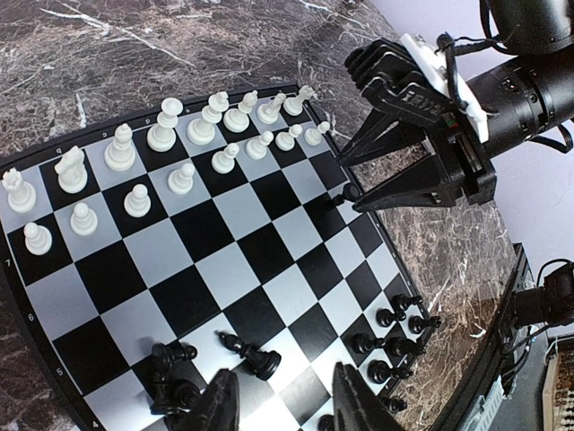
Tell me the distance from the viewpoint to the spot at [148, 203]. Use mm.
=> 167
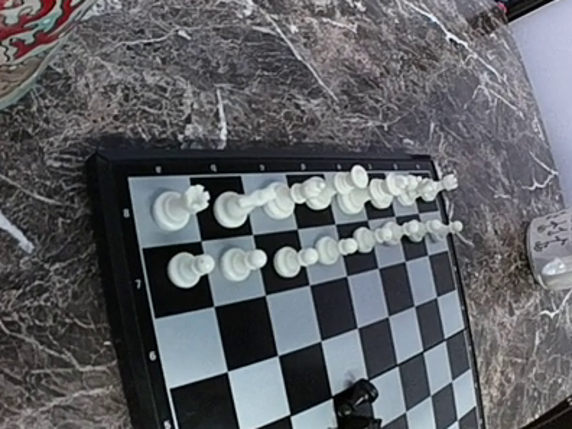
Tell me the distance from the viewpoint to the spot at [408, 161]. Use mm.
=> 370
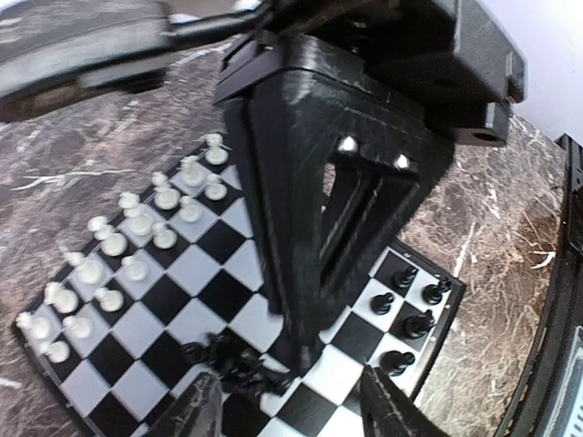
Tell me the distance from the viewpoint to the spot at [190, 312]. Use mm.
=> 211
